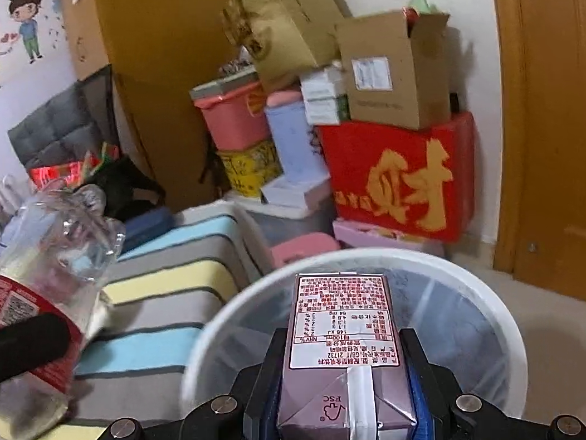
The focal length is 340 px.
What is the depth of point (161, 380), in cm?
23.0
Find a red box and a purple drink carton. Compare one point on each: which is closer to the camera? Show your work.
Red box: at (393, 177), depth ≈ 85.1 cm
Purple drink carton: at (347, 421), depth ≈ 7.8 cm
Comparison: 7.8 < 85.1
Closer: purple drink carton
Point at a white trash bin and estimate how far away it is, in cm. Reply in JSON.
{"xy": [467, 331], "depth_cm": 25.6}
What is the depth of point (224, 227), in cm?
42.1
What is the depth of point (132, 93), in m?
0.849
